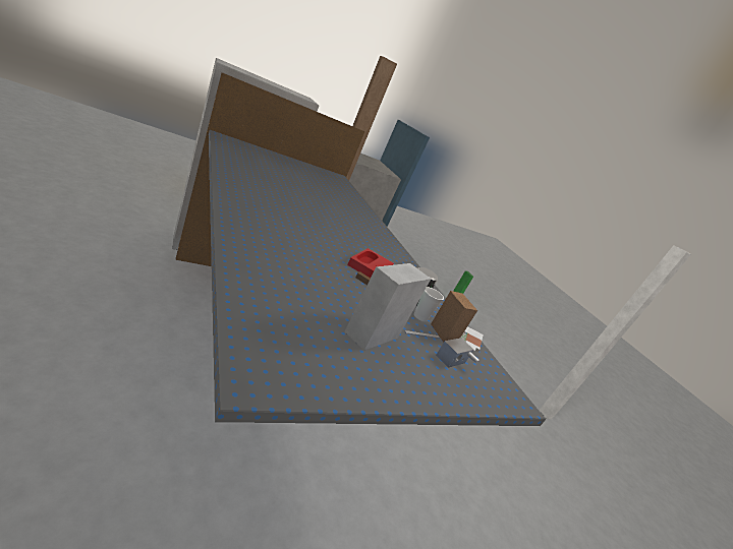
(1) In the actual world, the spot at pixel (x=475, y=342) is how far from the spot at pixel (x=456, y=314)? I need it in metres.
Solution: 0.154 m
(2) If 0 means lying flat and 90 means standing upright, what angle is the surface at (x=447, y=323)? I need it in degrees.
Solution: 90°
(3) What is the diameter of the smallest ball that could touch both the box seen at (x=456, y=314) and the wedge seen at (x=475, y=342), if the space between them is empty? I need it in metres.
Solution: 0.021 m
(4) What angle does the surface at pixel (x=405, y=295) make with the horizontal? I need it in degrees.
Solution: 90°
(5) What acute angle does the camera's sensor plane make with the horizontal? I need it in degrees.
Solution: 67°
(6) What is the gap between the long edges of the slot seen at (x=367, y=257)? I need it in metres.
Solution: 0.052 m
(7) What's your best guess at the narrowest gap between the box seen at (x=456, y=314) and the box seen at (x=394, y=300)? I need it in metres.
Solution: 0.166 m
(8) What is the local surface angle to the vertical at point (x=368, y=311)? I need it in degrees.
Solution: 0°
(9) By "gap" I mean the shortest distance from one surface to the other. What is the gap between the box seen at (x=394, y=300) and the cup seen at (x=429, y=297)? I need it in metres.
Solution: 0.155 m
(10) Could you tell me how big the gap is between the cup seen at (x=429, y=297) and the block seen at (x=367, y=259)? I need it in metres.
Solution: 0.169 m
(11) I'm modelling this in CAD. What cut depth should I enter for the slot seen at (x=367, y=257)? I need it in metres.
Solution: 0.024 m
